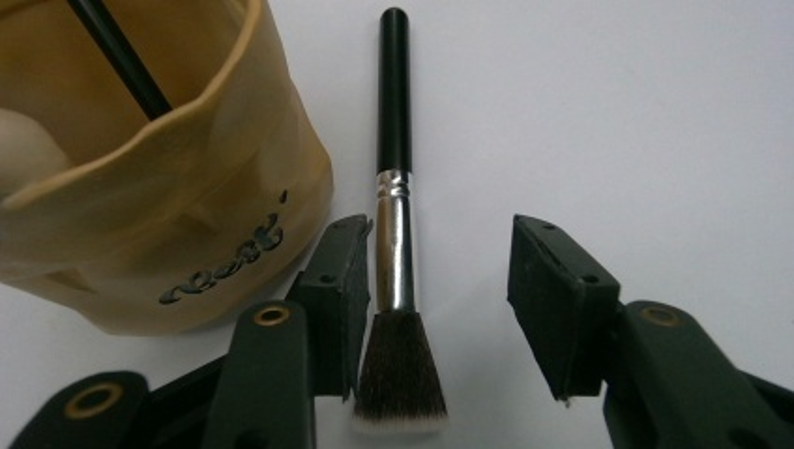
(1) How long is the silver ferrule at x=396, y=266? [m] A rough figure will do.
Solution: I'd put the silver ferrule at x=396, y=266 at 0.04 meters.
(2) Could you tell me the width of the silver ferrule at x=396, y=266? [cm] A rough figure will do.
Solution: Best guess: 1 centimeter.
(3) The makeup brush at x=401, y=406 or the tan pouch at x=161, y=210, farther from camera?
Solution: the makeup brush
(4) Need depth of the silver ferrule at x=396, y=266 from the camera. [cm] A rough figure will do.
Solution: About 12 centimeters from the camera.
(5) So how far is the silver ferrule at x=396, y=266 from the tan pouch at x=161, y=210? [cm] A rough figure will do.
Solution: That's roughly 7 centimeters.
